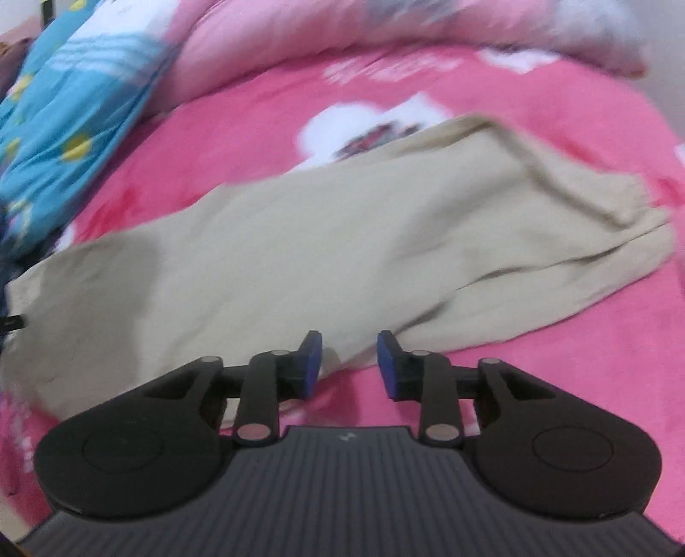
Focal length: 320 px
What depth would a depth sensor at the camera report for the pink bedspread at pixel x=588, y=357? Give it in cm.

Approximately 17.2 centimetres.

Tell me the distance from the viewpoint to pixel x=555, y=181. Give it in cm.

Approximately 23.7 centimetres.

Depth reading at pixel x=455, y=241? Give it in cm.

Approximately 23.1 centimetres.

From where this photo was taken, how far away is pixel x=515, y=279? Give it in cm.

Approximately 20.9 centimetres.

